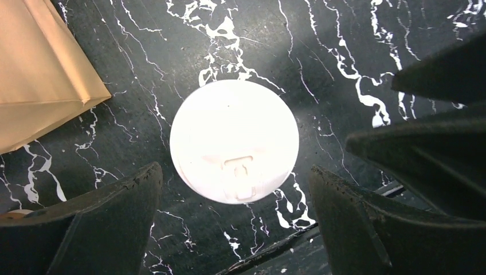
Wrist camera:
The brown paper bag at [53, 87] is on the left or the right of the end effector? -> left
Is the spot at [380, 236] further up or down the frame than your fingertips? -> down
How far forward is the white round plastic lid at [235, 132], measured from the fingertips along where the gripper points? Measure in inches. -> 1.1 in
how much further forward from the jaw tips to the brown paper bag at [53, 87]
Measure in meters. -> 0.045 m
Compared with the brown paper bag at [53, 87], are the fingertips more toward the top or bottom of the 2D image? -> bottom
